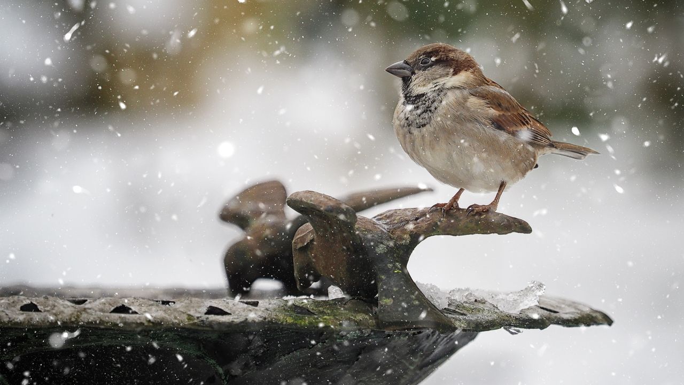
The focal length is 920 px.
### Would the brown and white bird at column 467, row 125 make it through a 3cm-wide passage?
no

